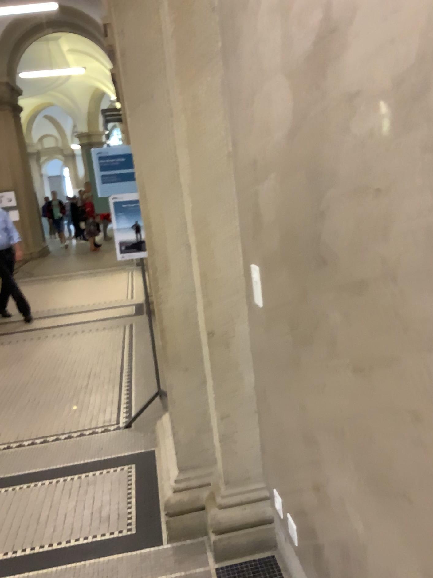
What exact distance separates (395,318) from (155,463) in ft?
7.15

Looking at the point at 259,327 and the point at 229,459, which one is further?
the point at 229,459

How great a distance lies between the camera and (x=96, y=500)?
8.37 ft

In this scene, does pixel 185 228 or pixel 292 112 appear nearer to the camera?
pixel 292 112

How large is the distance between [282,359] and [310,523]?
498 mm

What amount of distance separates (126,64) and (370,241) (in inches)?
56.1

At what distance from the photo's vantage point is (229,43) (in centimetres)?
160

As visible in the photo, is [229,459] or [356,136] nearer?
[356,136]

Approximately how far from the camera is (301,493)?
1.56 metres

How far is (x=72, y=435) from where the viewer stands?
10.7 ft

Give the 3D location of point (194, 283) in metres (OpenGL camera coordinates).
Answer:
(-0.09, 0.02, -2.00)

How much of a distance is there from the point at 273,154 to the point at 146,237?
31.6 inches

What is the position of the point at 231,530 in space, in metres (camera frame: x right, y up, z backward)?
(0.07, -1.01, -2.07)

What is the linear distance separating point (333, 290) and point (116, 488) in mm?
2048

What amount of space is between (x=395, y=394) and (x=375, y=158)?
393 millimetres

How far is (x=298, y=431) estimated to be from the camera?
1486 mm

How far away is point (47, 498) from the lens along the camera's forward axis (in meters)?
2.61

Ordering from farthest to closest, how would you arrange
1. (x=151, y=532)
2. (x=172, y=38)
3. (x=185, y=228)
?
(x=151, y=532)
(x=185, y=228)
(x=172, y=38)

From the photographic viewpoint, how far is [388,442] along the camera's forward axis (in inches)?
35.2

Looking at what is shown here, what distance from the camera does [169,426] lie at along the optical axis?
7.33 ft

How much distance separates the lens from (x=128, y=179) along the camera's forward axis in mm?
3150

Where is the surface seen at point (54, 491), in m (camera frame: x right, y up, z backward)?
(-0.87, -1.09, -2.67)

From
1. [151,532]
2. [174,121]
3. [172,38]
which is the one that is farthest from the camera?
[151,532]
